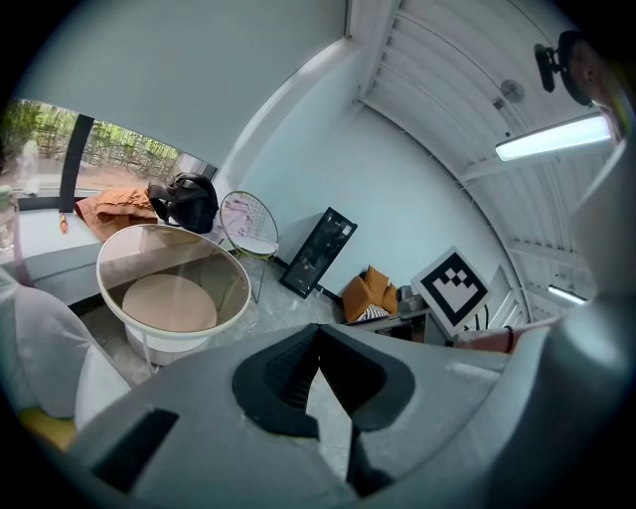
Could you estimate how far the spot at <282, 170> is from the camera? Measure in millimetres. 1453
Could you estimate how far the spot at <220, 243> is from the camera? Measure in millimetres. 984
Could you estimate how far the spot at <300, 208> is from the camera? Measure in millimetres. 1997
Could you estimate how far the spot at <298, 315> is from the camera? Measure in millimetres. 1436
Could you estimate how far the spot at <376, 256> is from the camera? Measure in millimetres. 2107
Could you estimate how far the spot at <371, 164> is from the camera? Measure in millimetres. 1884
